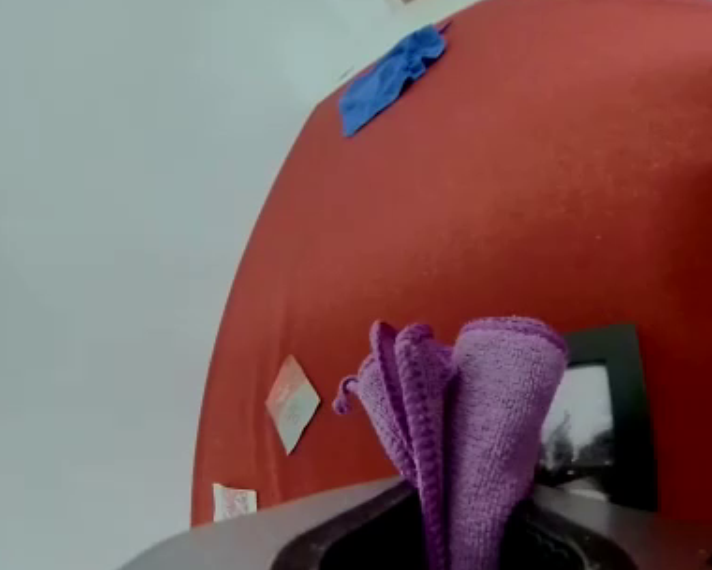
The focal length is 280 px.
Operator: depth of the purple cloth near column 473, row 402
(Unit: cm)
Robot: 7.0 centimeters
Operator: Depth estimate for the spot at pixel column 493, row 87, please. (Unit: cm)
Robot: 26.0 centimeters
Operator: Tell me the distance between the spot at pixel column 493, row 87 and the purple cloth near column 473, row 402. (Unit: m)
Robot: 0.334 meters
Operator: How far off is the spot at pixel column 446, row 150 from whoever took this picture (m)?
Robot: 0.254 meters
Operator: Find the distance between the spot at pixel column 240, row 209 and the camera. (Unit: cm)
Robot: 60.0 centimeters
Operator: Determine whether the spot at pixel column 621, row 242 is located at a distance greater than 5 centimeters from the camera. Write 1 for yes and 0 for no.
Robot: 1
